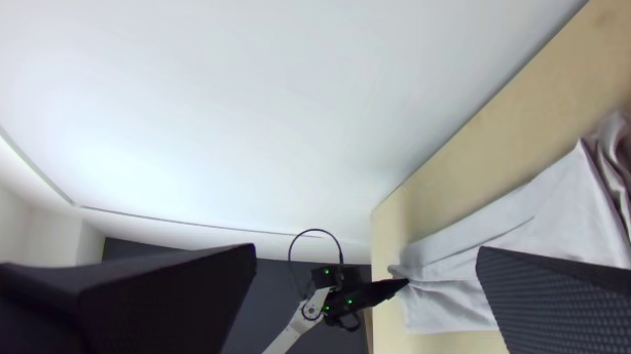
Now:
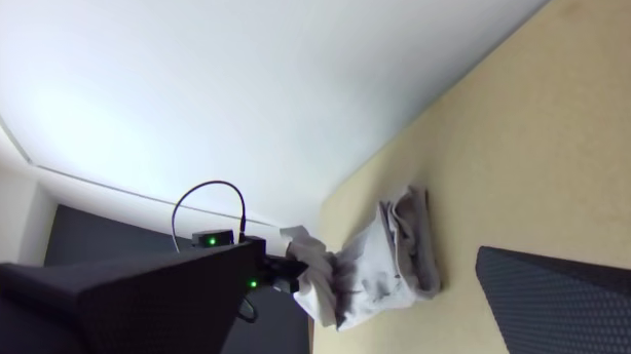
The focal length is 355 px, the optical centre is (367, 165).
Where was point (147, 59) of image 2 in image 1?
[180, 106]
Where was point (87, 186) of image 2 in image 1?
[135, 219]
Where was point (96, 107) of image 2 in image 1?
[135, 152]
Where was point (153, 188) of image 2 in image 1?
[203, 217]
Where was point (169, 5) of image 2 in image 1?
[193, 56]
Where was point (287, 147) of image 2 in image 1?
[331, 170]
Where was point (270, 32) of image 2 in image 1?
[301, 70]
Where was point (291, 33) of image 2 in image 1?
[322, 69]
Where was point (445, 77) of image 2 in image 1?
[481, 91]
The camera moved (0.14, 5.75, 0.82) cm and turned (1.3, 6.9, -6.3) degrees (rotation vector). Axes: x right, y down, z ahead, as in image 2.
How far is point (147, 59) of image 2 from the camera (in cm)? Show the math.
In image 1: (180, 106)
Lens distortion: too large to triangulate
Depth ≈ 53.3 cm
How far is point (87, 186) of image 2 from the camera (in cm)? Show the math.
In image 1: (135, 219)
Lens distortion: too large to triangulate
Depth ≈ 112.6 cm
